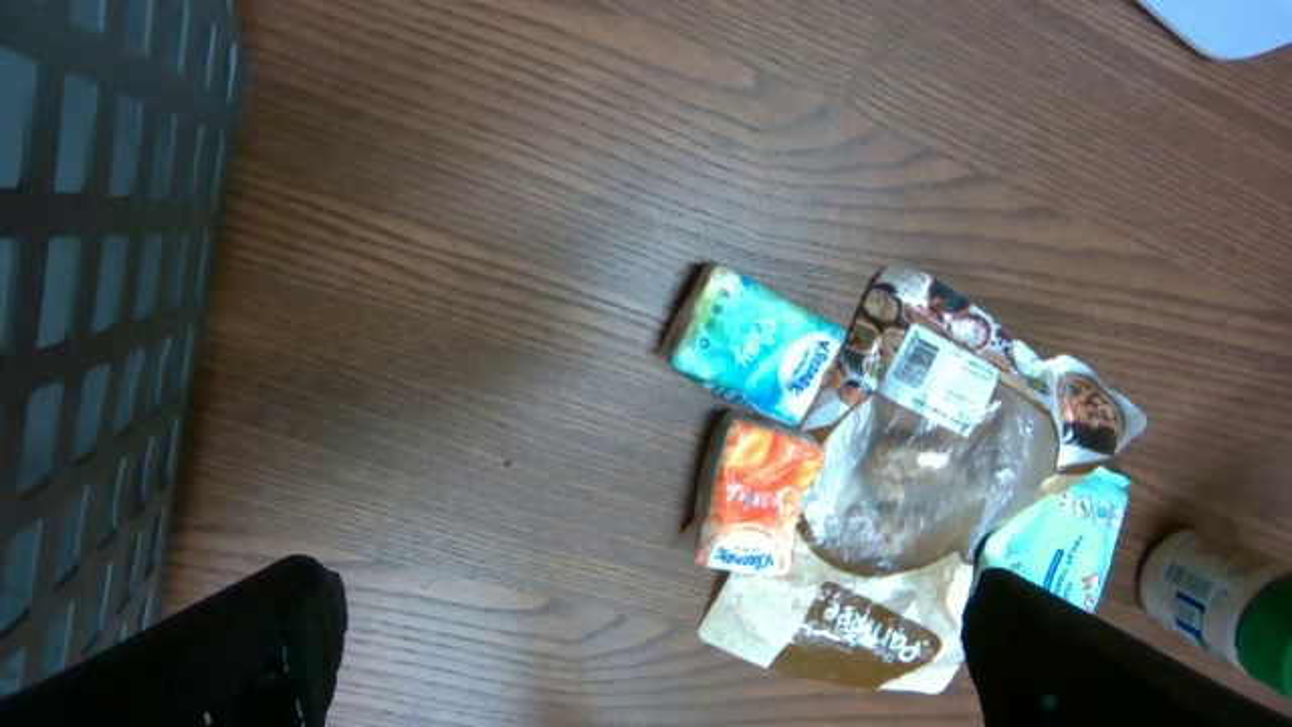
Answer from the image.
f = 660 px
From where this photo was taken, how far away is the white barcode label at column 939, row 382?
12.8 inches

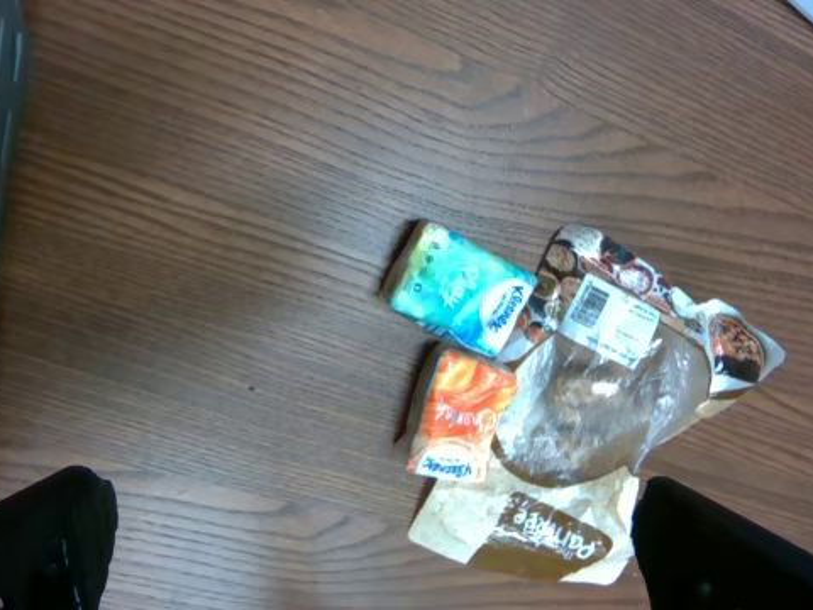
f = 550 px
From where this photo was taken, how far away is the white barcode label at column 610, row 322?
12.8 inches

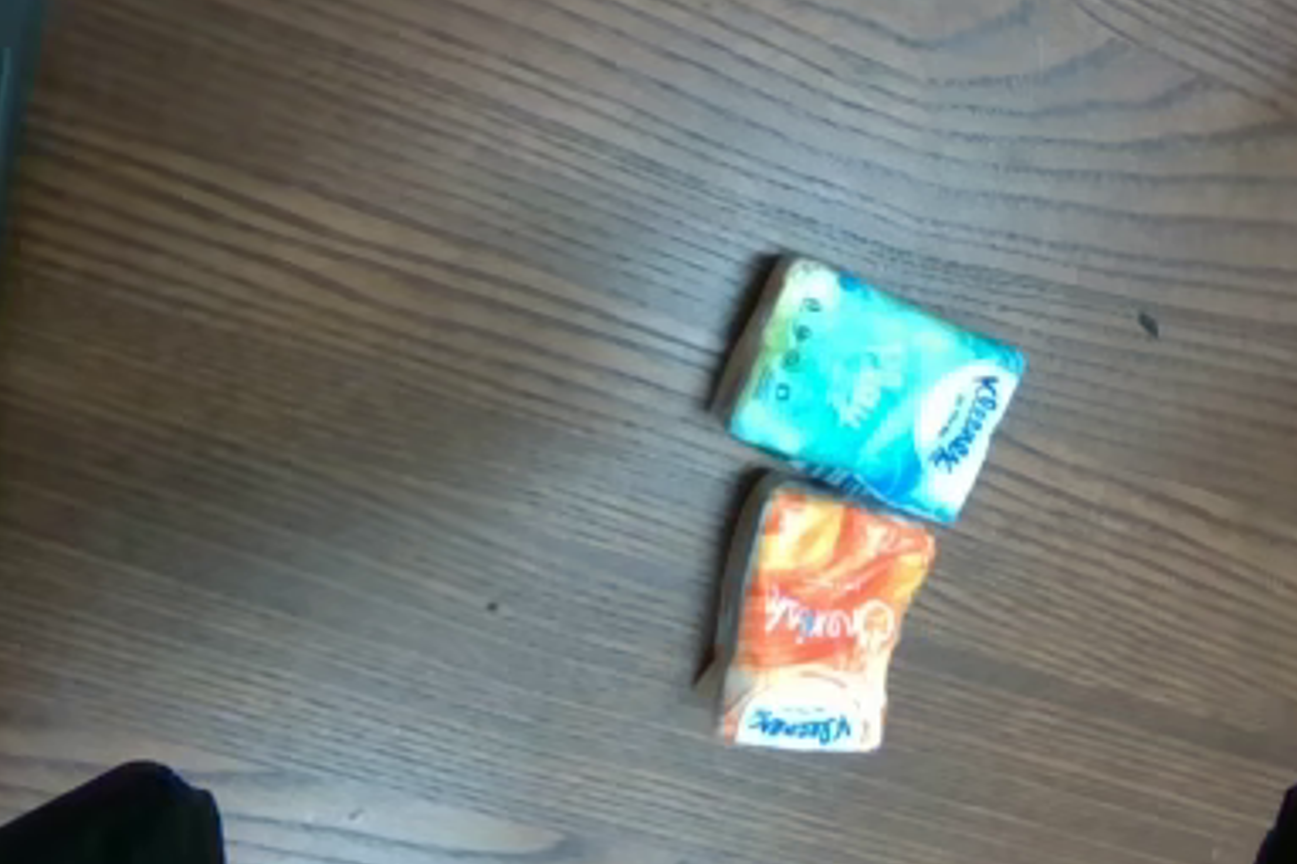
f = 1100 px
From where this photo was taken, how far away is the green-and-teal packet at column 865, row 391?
11.9 inches

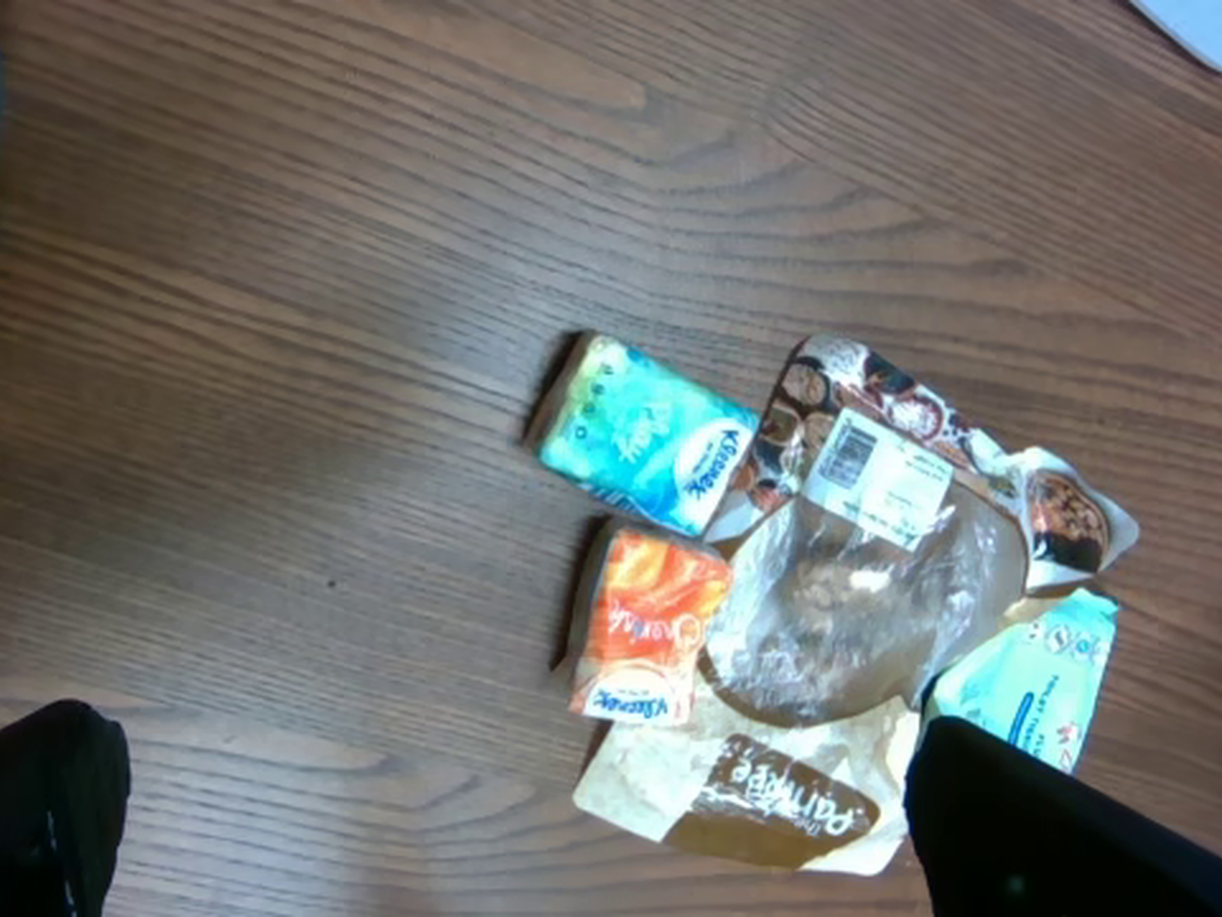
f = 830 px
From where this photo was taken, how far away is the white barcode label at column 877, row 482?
12.8 inches

